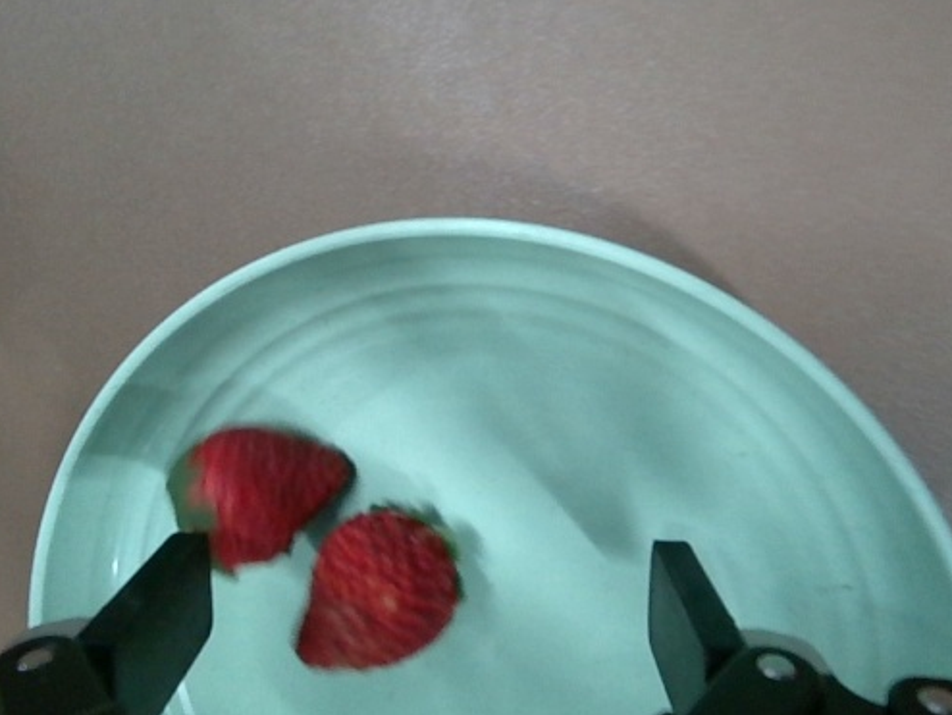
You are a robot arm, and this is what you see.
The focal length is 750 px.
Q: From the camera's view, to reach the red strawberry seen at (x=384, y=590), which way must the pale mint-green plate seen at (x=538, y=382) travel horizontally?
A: Left.
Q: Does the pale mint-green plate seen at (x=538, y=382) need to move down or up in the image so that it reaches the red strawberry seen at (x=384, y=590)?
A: Down.
